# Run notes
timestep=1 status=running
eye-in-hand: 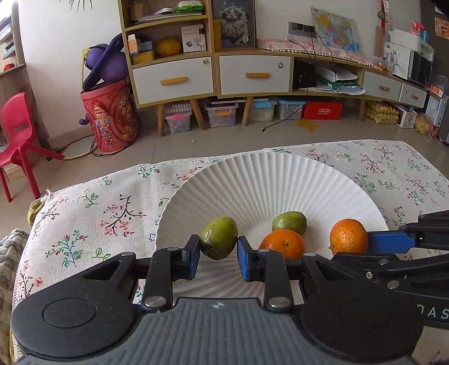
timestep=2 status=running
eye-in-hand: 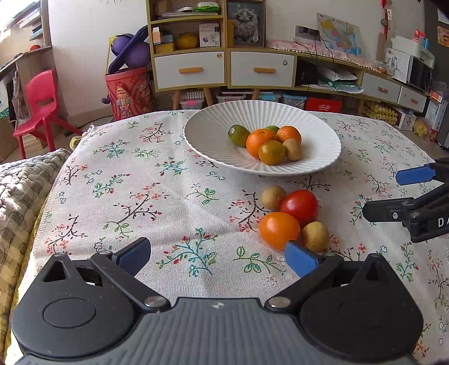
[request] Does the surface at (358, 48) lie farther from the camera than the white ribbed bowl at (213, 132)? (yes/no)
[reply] yes
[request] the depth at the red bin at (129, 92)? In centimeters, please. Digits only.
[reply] 98.3
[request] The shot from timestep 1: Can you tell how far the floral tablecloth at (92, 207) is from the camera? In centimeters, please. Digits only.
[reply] 21.7
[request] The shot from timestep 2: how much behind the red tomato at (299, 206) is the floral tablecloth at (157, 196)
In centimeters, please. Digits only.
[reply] 4.0
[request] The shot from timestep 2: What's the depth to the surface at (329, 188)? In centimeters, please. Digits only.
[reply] 23.5
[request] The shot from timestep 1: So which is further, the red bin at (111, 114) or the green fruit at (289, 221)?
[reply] red bin
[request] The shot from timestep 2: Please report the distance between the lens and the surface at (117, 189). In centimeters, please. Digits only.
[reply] 22.6
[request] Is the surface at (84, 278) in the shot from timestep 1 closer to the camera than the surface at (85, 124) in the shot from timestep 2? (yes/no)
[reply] yes
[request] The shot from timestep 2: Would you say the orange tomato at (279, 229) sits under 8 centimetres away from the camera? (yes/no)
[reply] no
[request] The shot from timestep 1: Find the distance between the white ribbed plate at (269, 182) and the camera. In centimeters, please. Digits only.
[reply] 22.8
